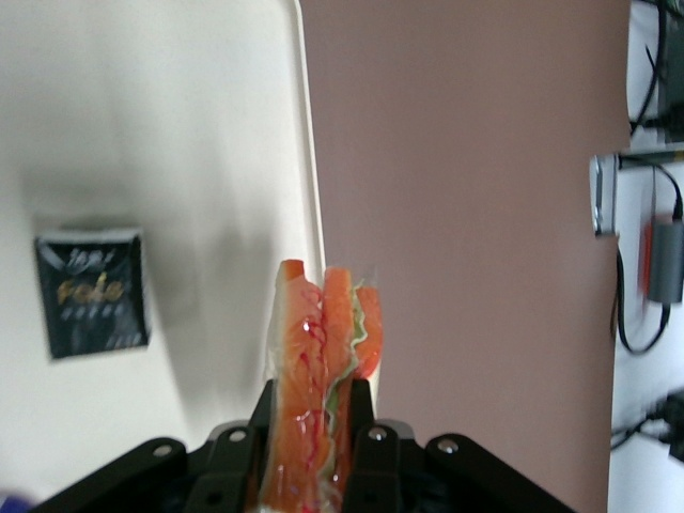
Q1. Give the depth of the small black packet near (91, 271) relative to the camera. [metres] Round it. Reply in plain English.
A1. Looking through the camera, the small black packet near (91, 271) is about 0.24 metres away.

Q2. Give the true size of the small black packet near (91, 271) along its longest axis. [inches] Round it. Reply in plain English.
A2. Lengthwise, the small black packet near (91, 271) comes in at around 3 inches.

